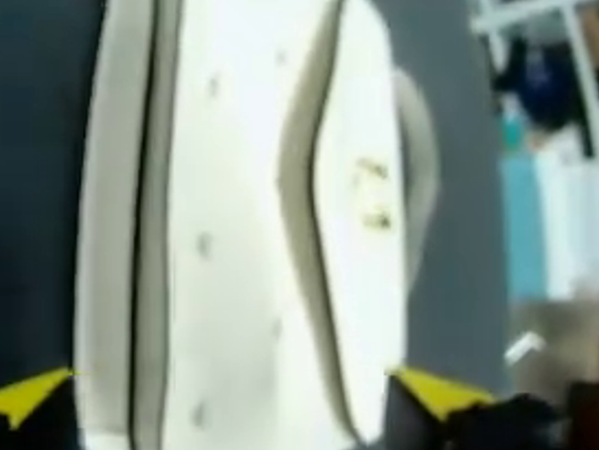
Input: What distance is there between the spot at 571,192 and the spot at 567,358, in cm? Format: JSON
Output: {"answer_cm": 313.6}
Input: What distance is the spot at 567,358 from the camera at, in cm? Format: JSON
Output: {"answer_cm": 379.6}
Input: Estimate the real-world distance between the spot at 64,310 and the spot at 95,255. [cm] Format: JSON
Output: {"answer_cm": 2.3}
